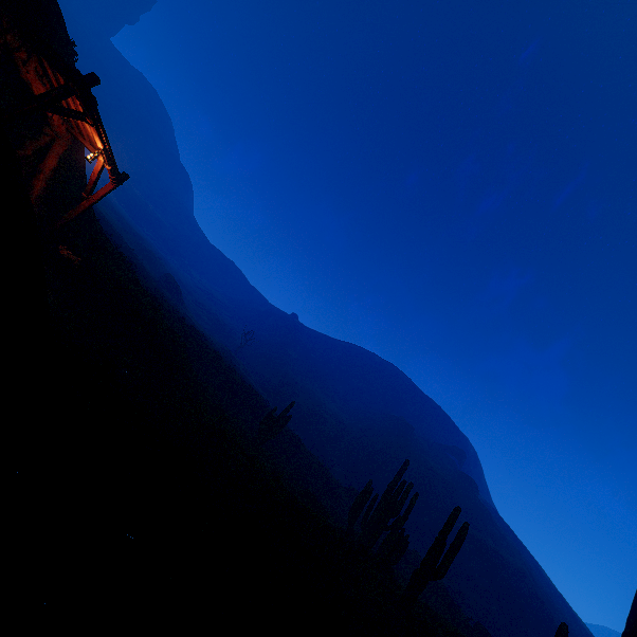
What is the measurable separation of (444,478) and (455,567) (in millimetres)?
18420

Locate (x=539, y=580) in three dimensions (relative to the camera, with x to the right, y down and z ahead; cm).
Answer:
(3426, 4084, 5207)

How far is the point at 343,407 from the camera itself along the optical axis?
7358 centimetres

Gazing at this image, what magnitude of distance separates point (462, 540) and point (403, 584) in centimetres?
1207

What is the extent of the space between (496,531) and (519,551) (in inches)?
172

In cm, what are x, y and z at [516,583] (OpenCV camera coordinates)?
(2423, 3251, 4097)

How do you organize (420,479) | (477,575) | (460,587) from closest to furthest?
(460,587)
(477,575)
(420,479)

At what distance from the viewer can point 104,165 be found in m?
12.2

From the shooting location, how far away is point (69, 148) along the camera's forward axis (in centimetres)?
1455

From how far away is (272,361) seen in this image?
234 ft

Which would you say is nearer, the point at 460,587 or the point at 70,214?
the point at 70,214

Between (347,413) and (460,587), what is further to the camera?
(347,413)

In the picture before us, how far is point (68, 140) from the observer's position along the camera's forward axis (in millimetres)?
12864

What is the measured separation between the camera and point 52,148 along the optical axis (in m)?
12.5

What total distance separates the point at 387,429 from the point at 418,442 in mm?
6977

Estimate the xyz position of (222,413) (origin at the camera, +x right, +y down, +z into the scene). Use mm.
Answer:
(-5777, 5791, 20436)

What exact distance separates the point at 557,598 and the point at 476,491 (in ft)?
59.2

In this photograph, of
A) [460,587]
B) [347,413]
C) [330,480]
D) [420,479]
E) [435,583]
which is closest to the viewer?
[435,583]

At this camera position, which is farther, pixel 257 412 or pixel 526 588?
pixel 526 588

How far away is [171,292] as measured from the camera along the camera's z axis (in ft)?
189

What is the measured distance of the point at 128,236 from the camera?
6179 centimetres

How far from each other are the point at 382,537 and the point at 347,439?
2749 centimetres

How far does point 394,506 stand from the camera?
17.1 m
